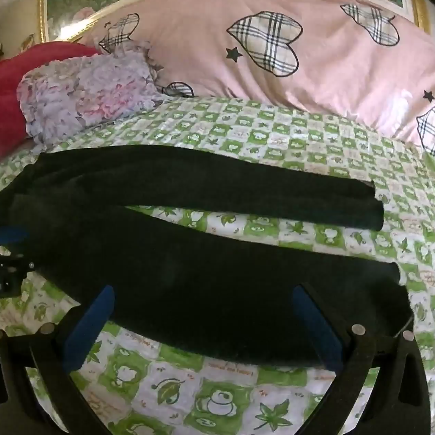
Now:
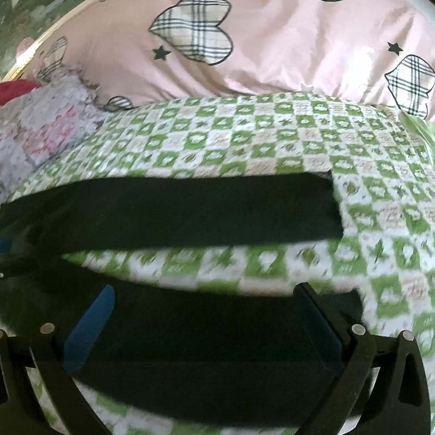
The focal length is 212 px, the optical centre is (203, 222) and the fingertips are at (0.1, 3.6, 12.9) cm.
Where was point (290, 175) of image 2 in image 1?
[343, 179]
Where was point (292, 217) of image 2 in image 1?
[347, 208]
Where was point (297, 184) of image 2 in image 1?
[349, 187]
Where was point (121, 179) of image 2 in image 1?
[191, 152]
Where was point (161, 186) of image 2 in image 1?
[230, 164]
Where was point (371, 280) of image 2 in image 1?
[400, 263]
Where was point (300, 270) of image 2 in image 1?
[354, 245]
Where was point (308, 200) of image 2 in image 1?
[357, 199]
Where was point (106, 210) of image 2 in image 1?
[177, 174]
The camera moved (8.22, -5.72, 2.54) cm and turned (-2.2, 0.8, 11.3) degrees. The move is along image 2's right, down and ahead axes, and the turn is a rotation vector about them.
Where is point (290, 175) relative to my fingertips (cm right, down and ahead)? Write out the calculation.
Same point in image 1: (343, 179)
Lens distortion: too large to triangulate
Estimated depth ≈ 23.4 cm
Right of the camera ≈ 10.4 cm
Down from the camera ≈ -5.6 cm
Offset = (right, down, depth) − fingertips = (10.4, -5.6, 23.4) − (0.1, 3.6, 12.9) = (10.3, -9.2, 10.5) cm
Is that point where the fingertips would close? no
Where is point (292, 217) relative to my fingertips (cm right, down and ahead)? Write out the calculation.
Same point in image 1: (347, 208)
Lens distortion: too large to triangulate
Estimated depth ≈ 19.3 cm
Right of the camera ≈ 8.6 cm
Down from the camera ≈ -0.5 cm
Offset = (right, down, depth) − fingertips = (8.6, -0.5, 19.3) − (0.1, 3.6, 12.9) = (8.5, -4.1, 6.4) cm
Is that point where the fingertips would close? no
